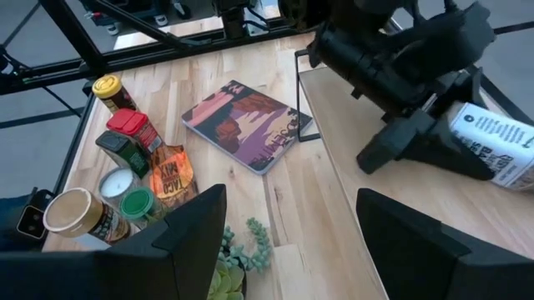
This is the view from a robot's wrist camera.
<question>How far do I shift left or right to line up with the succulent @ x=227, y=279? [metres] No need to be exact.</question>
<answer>0.05 metres to the left</answer>
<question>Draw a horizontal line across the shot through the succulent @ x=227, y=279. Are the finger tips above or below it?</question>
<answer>above</answer>
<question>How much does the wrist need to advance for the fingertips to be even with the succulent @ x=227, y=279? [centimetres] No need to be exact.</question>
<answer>13 centimetres</answer>
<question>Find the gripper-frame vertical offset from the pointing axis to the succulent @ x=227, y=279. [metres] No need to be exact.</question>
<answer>0.17 metres down</answer>
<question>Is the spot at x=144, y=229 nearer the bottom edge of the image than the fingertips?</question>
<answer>yes</answer>
